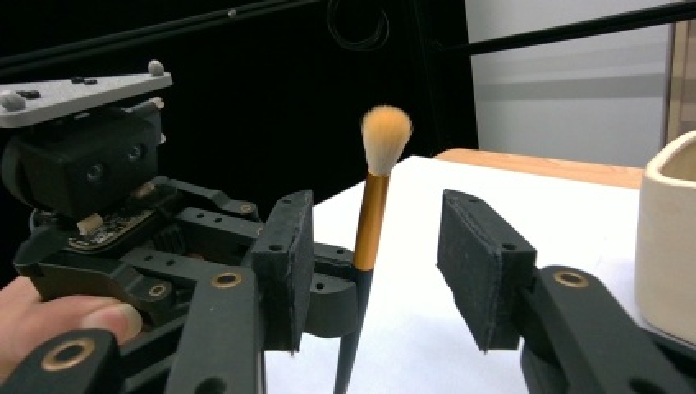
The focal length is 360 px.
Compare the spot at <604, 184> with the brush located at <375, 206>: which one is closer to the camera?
brush located at <375, 206>
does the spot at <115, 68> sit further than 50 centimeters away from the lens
yes
